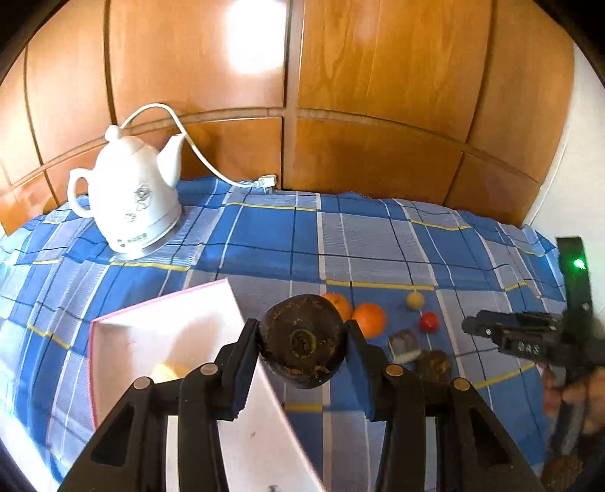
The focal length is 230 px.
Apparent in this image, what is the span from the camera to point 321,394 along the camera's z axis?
7.89 inches

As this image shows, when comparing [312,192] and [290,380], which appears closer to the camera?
[290,380]

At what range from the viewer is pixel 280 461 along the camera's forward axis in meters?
0.147

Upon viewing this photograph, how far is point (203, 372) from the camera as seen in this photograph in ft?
0.247

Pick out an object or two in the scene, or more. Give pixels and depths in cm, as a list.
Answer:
- pink-rimmed tray (151, 333): 22.0 cm
- round fruit (303, 340): 10.1 cm

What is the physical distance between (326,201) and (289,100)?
204mm

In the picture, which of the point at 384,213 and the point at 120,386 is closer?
the point at 120,386

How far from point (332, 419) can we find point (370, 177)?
17.14 inches

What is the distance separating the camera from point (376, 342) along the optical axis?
24.5 centimetres

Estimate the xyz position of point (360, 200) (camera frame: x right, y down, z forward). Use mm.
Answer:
(118, -124, 436)

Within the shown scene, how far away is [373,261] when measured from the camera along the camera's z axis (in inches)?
12.98

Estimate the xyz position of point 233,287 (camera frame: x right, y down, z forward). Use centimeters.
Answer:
(-8.4, 2.8, 27.8)

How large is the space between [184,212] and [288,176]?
0.217m

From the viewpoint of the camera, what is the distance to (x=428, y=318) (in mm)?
249

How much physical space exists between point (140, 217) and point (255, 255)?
181mm

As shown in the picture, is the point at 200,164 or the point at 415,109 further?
the point at 200,164

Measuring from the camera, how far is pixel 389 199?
0.463 m

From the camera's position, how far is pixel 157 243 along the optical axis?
1.029ft
